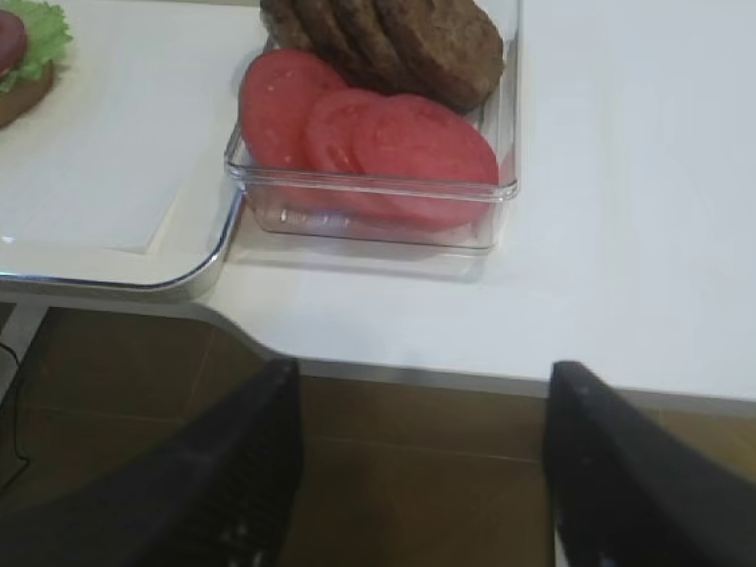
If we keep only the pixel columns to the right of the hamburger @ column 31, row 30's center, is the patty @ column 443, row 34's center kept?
yes
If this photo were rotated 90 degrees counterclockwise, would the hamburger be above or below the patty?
below
